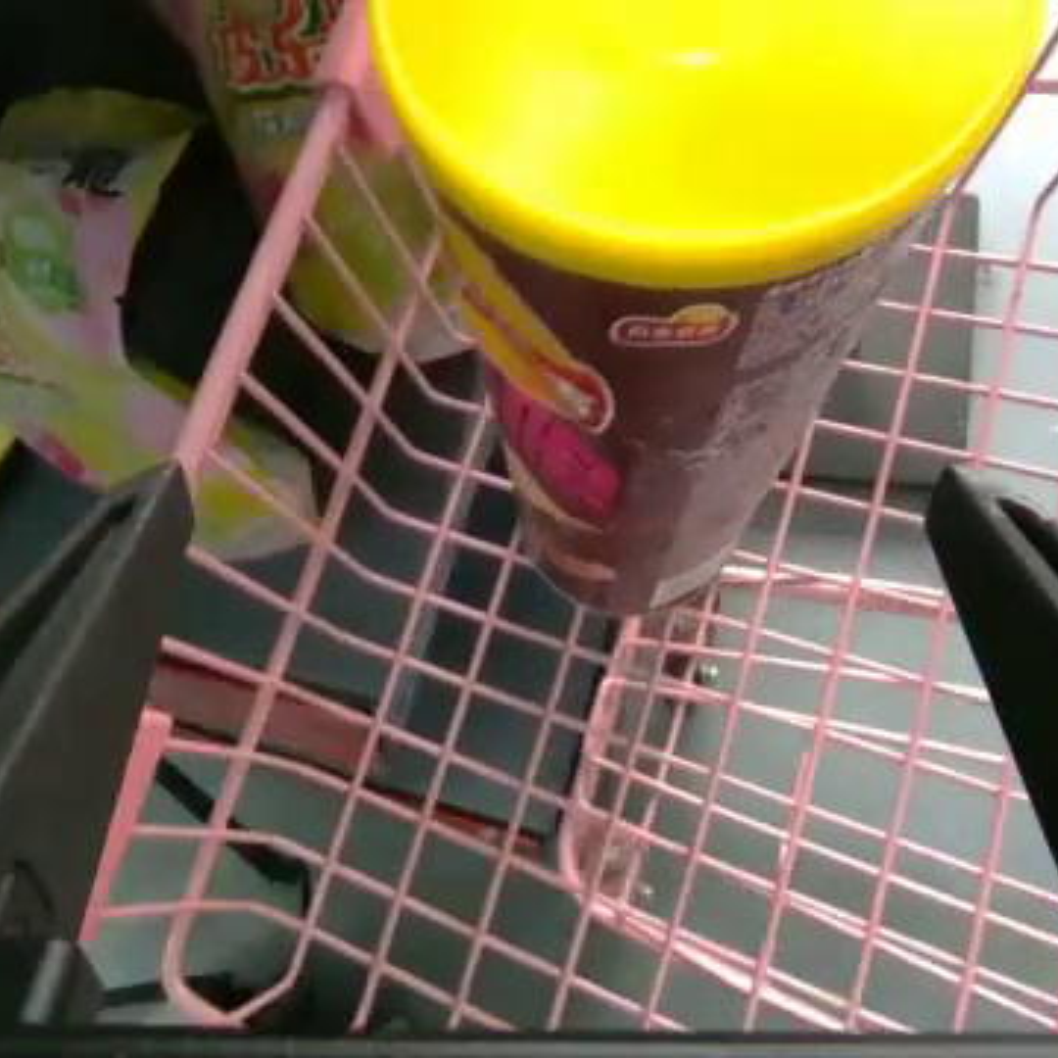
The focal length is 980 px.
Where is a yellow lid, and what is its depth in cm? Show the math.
Position in the image: (683, 142)
Endpoints: (412, 144), (980, 144)
Span in pixels = 980 − 412 = 568 px
Physical span ≈ 5.7 cm
Distance = focal length × physical span / span in pixels = 980 × 5.7 / 568 = 9.8 cm
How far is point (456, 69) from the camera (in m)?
0.101
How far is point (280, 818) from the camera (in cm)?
93.7
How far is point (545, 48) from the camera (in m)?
0.100
